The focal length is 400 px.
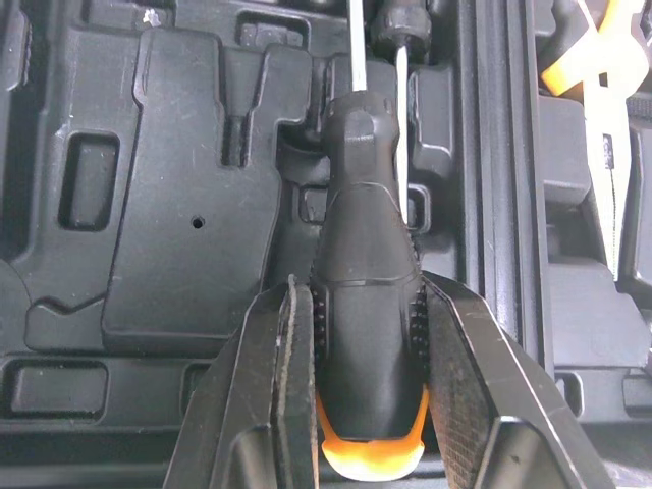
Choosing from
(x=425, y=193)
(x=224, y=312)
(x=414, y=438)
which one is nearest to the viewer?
(x=414, y=438)

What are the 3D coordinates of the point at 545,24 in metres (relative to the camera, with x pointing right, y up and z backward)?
(0.076, 0.077, -0.138)

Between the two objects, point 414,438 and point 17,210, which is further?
point 17,210

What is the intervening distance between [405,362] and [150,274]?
0.07 meters

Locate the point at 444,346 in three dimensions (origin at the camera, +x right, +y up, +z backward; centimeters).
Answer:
(2.1, -1.8, -7.2)

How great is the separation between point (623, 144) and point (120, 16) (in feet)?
0.57

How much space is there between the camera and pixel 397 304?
7.7 cm

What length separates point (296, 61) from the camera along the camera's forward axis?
0.408 feet

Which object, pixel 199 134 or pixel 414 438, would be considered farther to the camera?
pixel 199 134

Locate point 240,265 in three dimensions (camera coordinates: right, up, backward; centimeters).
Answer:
(-2.4, -0.5, -11.2)

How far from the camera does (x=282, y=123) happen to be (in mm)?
121

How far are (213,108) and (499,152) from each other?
90mm

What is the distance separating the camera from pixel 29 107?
0.366 ft

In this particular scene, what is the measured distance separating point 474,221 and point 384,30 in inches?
2.72

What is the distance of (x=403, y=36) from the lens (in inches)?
5.17

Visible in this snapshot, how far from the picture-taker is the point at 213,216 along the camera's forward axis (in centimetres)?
11.3

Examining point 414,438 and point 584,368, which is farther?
point 584,368

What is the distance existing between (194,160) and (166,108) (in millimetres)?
17

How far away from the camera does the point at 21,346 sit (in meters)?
0.11

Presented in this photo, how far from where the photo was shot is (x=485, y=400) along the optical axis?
0.183 ft

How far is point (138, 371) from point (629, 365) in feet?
0.48

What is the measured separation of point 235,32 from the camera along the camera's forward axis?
13.4 centimetres

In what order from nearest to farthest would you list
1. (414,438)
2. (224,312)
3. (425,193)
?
1. (414,438)
2. (224,312)
3. (425,193)
